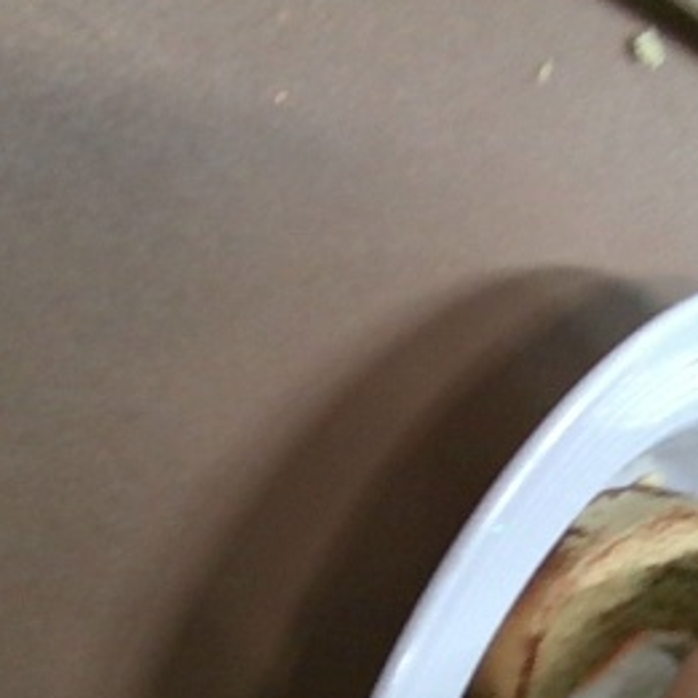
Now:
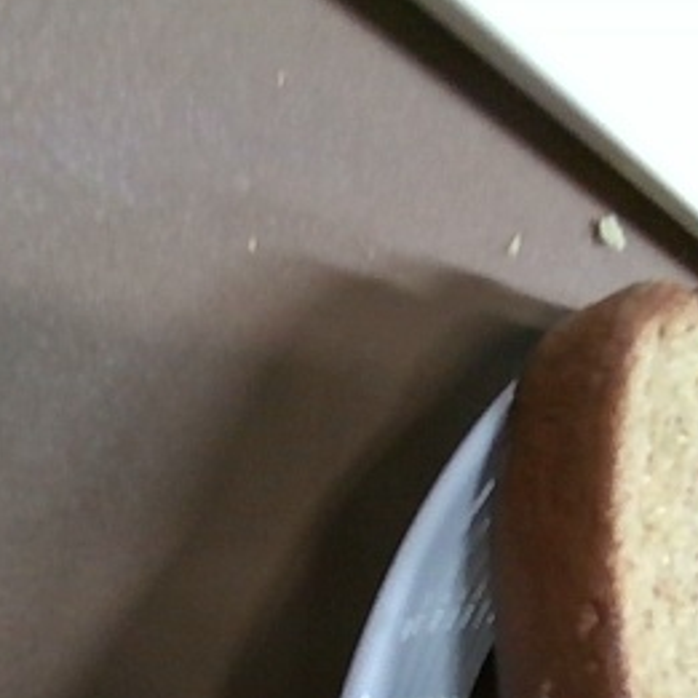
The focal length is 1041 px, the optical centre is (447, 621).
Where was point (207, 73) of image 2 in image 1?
out of view
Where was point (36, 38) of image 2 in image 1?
out of view
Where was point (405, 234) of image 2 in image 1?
[433, 69]
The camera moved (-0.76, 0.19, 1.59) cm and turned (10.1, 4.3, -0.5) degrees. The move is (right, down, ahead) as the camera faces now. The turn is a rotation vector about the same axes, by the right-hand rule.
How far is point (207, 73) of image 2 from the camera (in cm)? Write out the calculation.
Match in image 1: out of view, so can't triangulate
Depth by eye ≈ 12.1 cm
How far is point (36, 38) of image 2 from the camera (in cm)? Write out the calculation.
Match in image 1: out of view, so can't triangulate
Depth by eye ≈ 10.5 cm
